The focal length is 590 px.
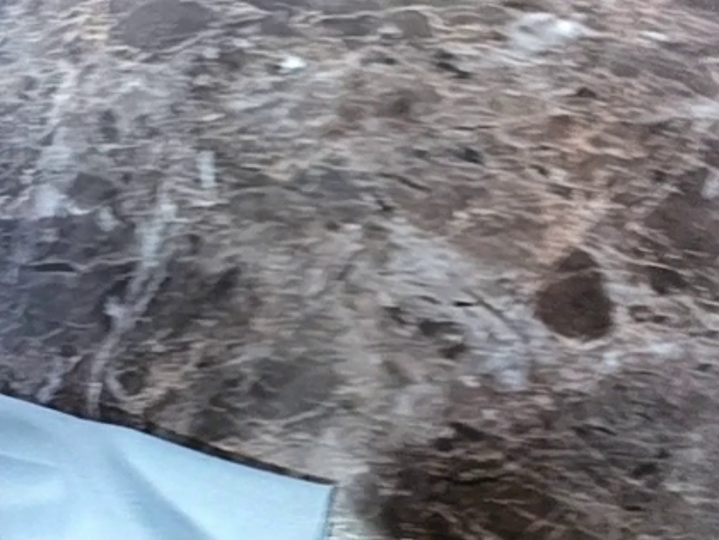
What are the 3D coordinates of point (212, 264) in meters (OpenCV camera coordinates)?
(-0.033, -0.001, 0.129)

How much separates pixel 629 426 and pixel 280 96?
101 mm

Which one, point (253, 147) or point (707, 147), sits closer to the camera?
point (707, 147)

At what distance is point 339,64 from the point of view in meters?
0.124

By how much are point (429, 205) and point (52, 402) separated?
0.109 m

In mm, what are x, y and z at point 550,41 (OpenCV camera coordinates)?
(41, -47, 112)

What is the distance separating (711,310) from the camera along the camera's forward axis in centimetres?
10.1

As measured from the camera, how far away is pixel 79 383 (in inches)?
5.38

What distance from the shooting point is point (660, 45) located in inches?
4.18

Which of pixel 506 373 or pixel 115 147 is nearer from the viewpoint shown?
pixel 506 373

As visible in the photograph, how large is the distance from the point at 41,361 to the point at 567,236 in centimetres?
13.3

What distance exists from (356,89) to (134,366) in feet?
0.271

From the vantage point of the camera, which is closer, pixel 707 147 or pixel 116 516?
pixel 707 147

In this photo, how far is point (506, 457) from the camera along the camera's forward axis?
109 millimetres

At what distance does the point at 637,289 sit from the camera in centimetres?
10.5

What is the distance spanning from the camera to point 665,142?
0.105 m

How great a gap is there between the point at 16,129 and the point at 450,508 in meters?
0.155

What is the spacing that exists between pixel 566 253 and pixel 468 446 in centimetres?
4.2

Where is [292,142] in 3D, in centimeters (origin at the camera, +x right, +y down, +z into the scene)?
(-1.4, -2.8, 12.5)

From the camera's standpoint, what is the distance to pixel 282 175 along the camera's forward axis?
4.94 inches

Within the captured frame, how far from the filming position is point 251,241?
4.98 inches
